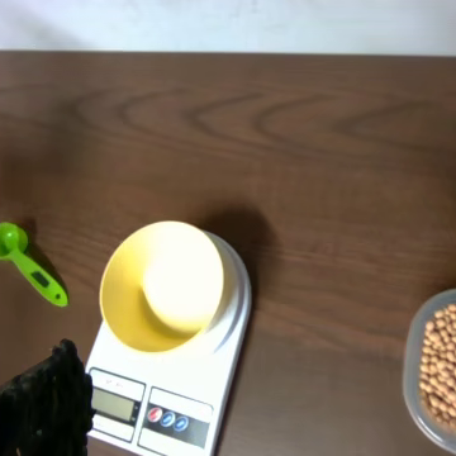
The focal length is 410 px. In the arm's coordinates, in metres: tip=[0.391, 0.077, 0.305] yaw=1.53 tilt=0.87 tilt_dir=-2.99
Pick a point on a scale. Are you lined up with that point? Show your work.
Scale: at (160, 390)
Spot straight below the gripper: (355, 402)
Gap right in the picture ≈ -0.184 m
Gap up in the picture ≈ 0.009 m
Picture right, in the arm's axes = (cos(yaw), sin(yaw)) = (cos(1.53), sin(1.53)) = (0.041, 0.999)
Picture up, in the arm's axes = (-sin(yaw), cos(yaw)) = (-0.999, 0.041)
Move = gap right × picture right + gap up × picture up = -0.184 × (0.041, 0.999) + 0.009 × (-0.999, 0.041) = (-0.017, -0.183) m
New position = tip + move = (0.391, 0.077) + (-0.017, -0.183) = (0.374, -0.106) m
Length of the move = √((-0.017)² + (-0.183)²) = 0.184 m
Lined up (within 0.02 m)? 0.184 ≥ 0.02, so no
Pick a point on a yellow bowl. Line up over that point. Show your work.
Yellow bowl: at (162, 278)
Spot straight below the gripper: (355, 402)
Gap right in the picture ≈ -0.180 m
Gap up in the picture ≈ 0.112 m
Picture right, in the arm's axes = (cos(yaw), sin(yaw)) = (cos(1.53), sin(1.53)) = (0.041, 0.999)
Picture up, in the arm's axes = (-sin(yaw), cos(yaw)) = (-0.999, 0.041)
Move = gap right × picture right + gap up × picture up = -0.180 × (0.041, 0.999) + 0.112 × (-0.999, 0.041) = (-0.119, -0.175) m
New position = tip + move = (0.391, 0.077) + (-0.119, -0.175) = (0.272, -0.098) m
Length of the move = √((-0.119)² + (-0.175)²) = 0.212 m
Lined up to begin with (within 0.02 m)? 0.212 ≥ 0.02, so no
